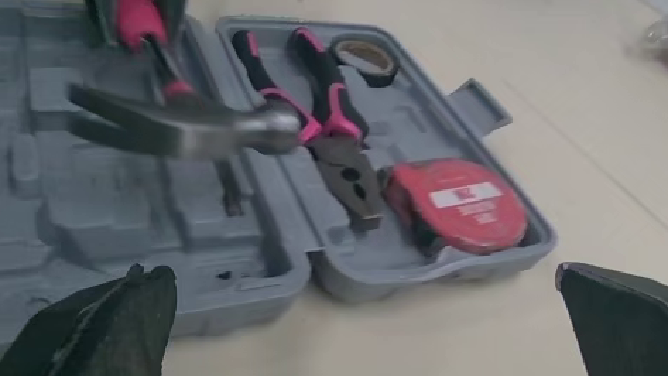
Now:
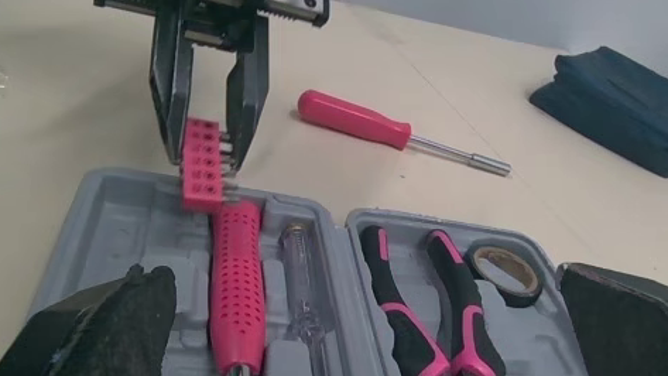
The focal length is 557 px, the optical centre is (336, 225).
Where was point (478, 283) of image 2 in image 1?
[341, 68]
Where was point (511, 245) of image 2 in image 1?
[369, 37]
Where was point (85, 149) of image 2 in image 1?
out of view
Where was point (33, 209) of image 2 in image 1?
out of view
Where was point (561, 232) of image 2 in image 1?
[417, 31]
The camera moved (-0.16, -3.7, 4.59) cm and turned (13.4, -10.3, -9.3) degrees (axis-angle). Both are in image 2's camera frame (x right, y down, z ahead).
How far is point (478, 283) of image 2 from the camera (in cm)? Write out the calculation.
Same point in image 1: (341, 68)
Lens distortion: small
Corrected for the turn = (341, 68) rotated by (-13.4, 10.3, 9.3) degrees = (455, 211)
Parallax in y = 211 - 283 = -72 px
Pixels from centre = 211 - 225 = -14 px
Depth = (focal length × move down - pixels from centre × move ahead) / parallax = (557 × (-3.7) - (-14) × 4.59) / (-72) = (-2060.9 - (-64.26)) / (-72) = -1996.64 / (-72) = 27.7 cm
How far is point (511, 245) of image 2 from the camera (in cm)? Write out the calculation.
Same point in image 1: (369, 37)
Lens distortion: small
Corrected for the turn = (369, 37) rotated by (-13.4, 10.3, 9.3) degrees = (487, 186)
Parallax in y = 186 - 245 = -59 px
Pixels from centre = 186 - 225 = -39 px
Depth = (focal length × move down - pixels from centre × move ahead) / parallax = (557 × (-3.7) - (-39) × 4.59) / (-59) = (-2060.9 - (-179.01)) / (-59) = -1881.89 / (-59) = 31.9 cm
